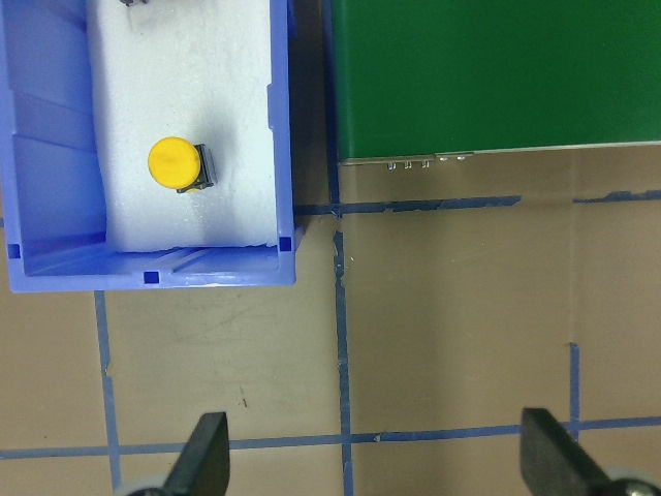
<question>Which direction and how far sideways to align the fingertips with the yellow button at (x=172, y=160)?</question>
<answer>Looks like 5.3 inches to the left.</answer>
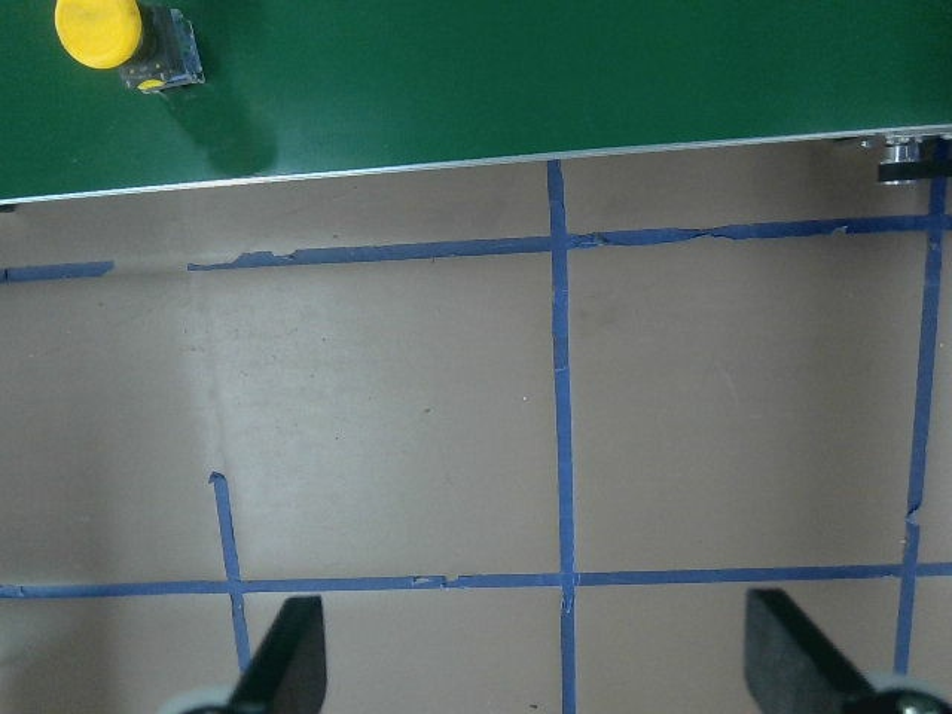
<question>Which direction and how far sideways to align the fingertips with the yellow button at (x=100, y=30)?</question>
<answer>Looks like 7.6 inches to the left.</answer>
